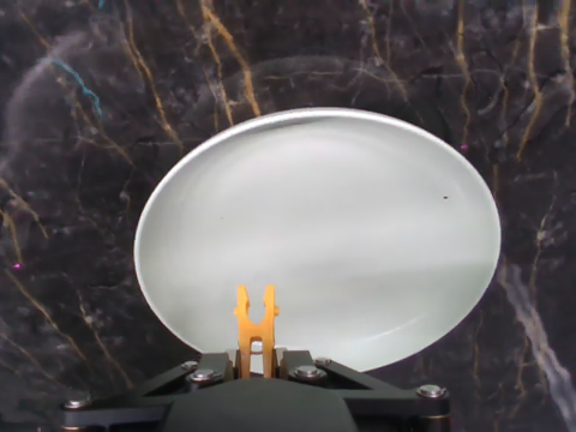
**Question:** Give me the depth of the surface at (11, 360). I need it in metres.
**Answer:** 0.386

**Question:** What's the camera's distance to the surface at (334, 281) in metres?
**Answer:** 0.344

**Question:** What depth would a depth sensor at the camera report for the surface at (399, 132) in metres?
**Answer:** 0.257

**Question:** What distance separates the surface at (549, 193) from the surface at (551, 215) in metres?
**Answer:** 0.017

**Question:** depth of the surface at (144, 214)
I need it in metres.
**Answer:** 0.270

